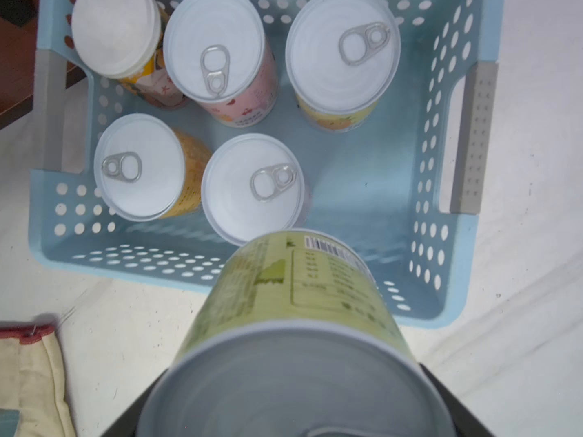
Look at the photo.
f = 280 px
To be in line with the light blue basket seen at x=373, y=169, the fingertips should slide 2.8 inches right.
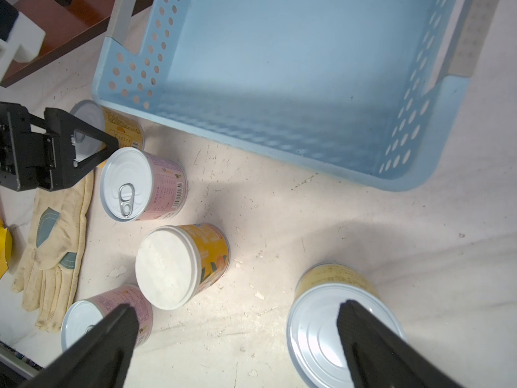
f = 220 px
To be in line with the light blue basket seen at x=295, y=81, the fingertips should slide 2.5 inches right.
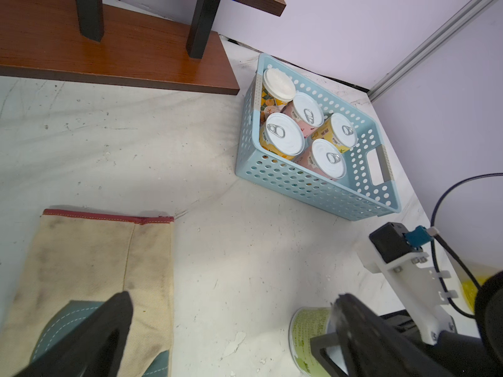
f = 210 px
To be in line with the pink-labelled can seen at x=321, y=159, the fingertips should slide 5.7 inches right.
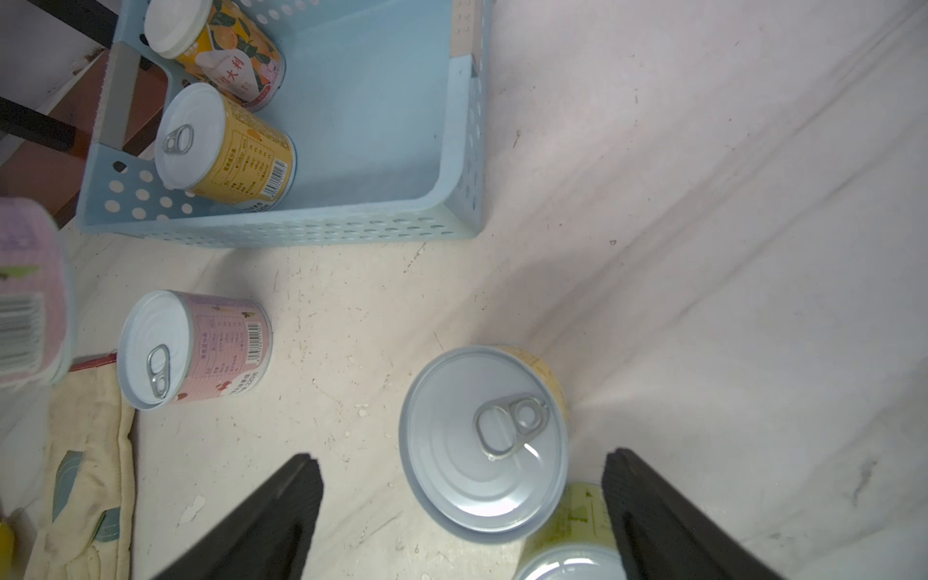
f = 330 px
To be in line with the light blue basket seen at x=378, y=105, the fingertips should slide 2.6 inches left.
